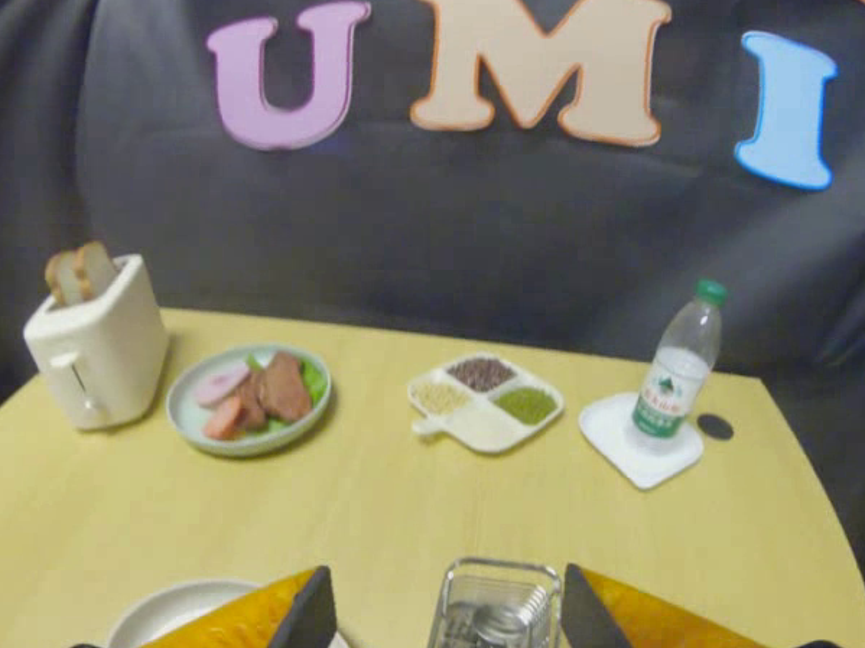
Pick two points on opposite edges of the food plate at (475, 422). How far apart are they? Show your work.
True size ≈ 17.4 cm
Edge pixels: (410, 381), (552, 421)
Apparent size = √((552 - 410)² + (421 - 381)²) = 148 px
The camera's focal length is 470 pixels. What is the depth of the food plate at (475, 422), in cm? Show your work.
Depth = focal length × true size / apparent size = 470 × 17.4 / 148 = 55.3 cm
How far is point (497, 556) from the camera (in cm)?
38.2
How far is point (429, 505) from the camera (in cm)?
42.5
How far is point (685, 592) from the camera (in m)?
0.344
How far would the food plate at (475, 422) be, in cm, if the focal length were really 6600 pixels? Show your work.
Depth = focal length × true size / apparent size = 6600 × 17.4 / 148 = 775.9 cm
